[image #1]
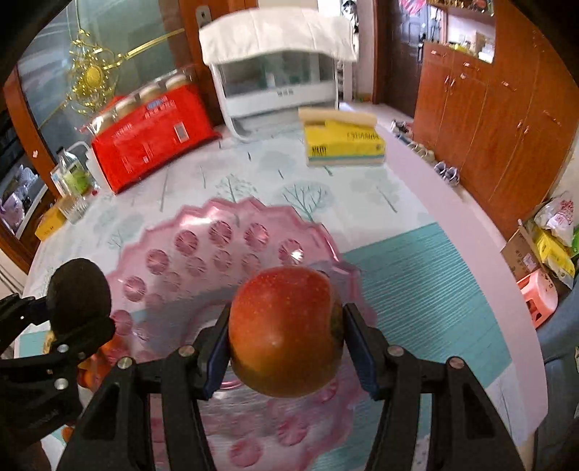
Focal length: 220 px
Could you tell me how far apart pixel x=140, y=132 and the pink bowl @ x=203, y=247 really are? 0.367 meters
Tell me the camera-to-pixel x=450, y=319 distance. 0.194 meters
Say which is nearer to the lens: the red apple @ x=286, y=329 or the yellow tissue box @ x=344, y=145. The red apple
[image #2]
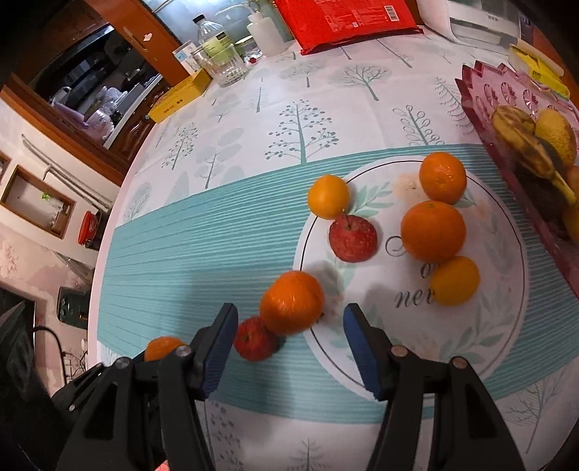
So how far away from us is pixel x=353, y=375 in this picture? 0.134 meters
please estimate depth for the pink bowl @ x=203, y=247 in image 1 0.241 meters
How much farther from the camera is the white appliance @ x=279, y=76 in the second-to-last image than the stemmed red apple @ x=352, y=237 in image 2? 0.201 meters
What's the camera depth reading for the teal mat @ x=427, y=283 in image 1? 0.224 meters
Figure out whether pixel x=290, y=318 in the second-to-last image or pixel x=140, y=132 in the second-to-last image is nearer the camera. Pixel x=290, y=318 in the second-to-last image
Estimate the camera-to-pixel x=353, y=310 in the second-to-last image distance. 0.097 meters
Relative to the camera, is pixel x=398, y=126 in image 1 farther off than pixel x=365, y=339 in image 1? Yes
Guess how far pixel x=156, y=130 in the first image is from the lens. 0.376 meters
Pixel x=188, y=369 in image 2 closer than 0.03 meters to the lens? No
